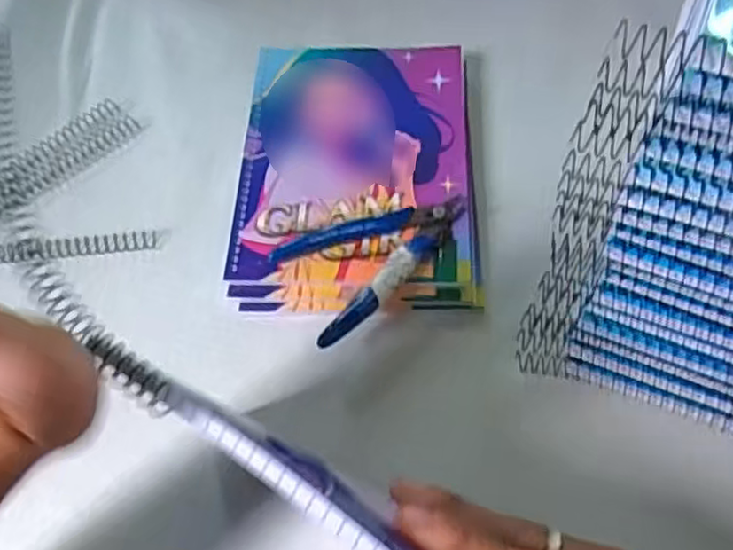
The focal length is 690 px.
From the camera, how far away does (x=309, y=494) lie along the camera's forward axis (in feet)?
0.717

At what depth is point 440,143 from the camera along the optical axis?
45.3cm

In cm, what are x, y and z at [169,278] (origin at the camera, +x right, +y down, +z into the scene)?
(-12.2, 0.2, 42.6)

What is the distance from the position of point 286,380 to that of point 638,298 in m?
0.192

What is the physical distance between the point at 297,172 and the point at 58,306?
22.5cm

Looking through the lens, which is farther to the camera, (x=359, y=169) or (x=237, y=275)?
(x=359, y=169)

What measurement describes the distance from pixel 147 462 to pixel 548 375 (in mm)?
226

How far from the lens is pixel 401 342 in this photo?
1.314 ft

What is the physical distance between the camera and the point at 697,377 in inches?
13.51

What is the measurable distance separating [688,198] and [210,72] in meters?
0.369

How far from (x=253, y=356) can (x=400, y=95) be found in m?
0.209

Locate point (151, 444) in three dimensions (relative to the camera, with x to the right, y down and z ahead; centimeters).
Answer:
(-12.0, 9.4, 38.1)

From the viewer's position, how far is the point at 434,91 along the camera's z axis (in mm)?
476

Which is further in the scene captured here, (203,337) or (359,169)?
(359,169)

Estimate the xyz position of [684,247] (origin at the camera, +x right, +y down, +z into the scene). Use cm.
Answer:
(13.4, -1.2, 29.2)

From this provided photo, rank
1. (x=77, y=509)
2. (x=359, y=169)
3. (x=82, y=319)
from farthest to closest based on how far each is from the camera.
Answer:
(x=359, y=169) → (x=77, y=509) → (x=82, y=319)

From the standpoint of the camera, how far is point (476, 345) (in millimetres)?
397

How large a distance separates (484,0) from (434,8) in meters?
0.041

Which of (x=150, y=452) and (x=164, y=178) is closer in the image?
(x=150, y=452)

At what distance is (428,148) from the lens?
45.2cm

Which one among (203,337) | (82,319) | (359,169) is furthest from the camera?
(359,169)

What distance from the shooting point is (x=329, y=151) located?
46.4 centimetres

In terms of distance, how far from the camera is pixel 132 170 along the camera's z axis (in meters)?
0.475
